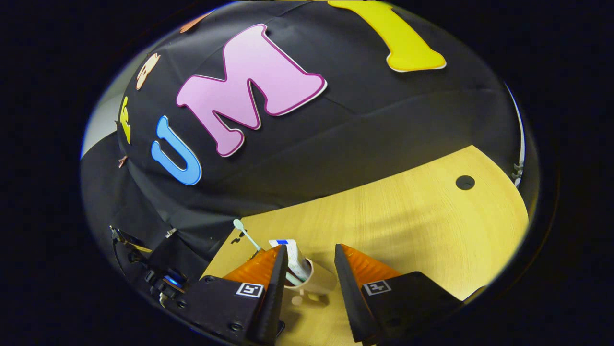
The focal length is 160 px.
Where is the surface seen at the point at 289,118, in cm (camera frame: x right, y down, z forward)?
(-3.8, -14.4, 31.5)

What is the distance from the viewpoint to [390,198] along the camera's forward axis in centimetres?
33.8

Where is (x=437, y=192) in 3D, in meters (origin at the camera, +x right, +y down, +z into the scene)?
(0.290, 0.040, 0.252)

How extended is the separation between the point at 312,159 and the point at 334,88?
20.5 cm

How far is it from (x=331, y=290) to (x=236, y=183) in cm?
46.5

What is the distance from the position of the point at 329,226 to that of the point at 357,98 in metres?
0.352

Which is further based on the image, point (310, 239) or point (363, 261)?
point (310, 239)

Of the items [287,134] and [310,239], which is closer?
[287,134]

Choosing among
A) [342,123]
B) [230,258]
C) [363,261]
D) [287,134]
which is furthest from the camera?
[230,258]

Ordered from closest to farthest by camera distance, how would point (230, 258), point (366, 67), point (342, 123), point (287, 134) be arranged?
point (366, 67), point (342, 123), point (287, 134), point (230, 258)

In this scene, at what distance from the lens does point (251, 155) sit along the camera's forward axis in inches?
15.71

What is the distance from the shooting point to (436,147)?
0.301 metres

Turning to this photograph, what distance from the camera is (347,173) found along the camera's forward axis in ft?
1.350

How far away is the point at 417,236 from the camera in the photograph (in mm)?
212

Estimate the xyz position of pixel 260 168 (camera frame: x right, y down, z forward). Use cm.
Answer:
(-13.7, -2.7, 43.4)

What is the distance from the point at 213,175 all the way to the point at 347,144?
454mm

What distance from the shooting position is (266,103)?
0.291 meters

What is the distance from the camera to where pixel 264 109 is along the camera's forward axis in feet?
0.987

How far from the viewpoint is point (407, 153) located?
1.096 feet

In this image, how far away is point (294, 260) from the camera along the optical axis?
0.198 metres

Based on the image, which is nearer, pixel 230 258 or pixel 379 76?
pixel 379 76

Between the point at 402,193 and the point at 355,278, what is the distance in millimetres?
320

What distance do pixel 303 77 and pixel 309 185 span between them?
33.2cm
